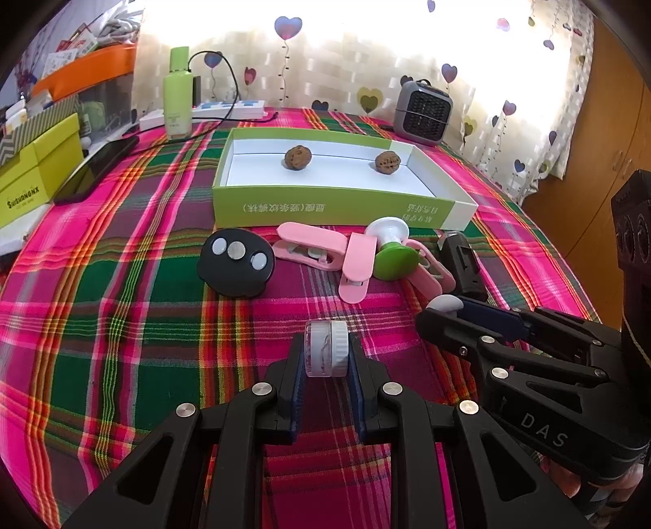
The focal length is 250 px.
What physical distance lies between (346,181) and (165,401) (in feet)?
0.820

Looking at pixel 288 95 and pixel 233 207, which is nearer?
pixel 233 207

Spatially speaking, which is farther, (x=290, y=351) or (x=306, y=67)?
(x=306, y=67)

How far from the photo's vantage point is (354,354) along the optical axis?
99 millimetres

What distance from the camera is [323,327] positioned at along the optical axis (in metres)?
0.110

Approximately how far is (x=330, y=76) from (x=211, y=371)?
0.633m

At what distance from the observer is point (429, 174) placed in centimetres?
27.7

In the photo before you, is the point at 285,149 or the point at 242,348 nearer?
the point at 242,348

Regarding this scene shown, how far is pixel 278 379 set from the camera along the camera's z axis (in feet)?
0.278

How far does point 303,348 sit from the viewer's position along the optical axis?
0.105 metres

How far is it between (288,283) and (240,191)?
0.070 metres

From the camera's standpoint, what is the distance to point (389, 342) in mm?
138

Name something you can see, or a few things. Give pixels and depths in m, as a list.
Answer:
- plaid cloth [122, 305]: 0.119 m
- small round white plastic case [326, 353]: 0.105 m

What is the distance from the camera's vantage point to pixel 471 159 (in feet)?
2.184

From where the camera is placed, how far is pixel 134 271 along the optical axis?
0.450 ft

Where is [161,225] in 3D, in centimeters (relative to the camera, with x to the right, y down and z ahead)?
(-13.2, -4.2, 16.9)

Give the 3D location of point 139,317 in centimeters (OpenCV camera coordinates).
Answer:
(-11.0, 2.4, 11.8)

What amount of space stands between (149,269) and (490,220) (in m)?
0.369
